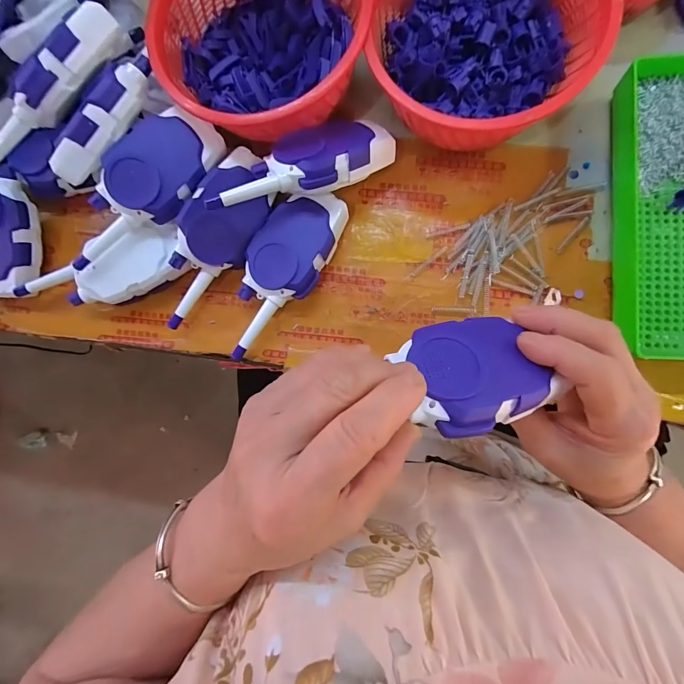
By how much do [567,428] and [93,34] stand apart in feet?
1.475

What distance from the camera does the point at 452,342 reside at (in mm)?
211

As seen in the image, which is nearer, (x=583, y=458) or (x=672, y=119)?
(x=583, y=458)

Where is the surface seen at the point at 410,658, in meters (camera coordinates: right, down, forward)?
(0.029, 0.133, 0.152)

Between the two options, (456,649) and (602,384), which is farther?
(602,384)

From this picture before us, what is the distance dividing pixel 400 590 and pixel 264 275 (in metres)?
0.248

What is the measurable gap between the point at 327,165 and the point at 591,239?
24.0 cm

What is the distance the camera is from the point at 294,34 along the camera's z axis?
0.336 meters

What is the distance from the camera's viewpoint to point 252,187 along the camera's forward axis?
290 mm

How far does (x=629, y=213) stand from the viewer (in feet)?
0.955

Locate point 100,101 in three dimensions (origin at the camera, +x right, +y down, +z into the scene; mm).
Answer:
(-191, -189, 286)

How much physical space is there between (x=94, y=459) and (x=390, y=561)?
4.304 feet

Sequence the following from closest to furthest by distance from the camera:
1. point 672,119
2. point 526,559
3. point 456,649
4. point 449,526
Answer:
point 456,649 < point 526,559 < point 449,526 < point 672,119

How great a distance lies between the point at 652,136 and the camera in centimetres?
30.3

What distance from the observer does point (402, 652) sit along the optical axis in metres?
0.154

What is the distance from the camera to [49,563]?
3.752 feet

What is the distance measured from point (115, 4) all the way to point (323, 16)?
207mm

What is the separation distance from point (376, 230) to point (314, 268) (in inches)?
2.88

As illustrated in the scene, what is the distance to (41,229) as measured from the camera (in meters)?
0.363

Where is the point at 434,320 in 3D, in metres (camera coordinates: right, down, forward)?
(0.084, -0.020, 0.332)

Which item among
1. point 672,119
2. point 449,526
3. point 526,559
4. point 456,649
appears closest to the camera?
point 456,649

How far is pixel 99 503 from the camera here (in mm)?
1198

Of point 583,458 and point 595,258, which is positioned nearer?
point 583,458
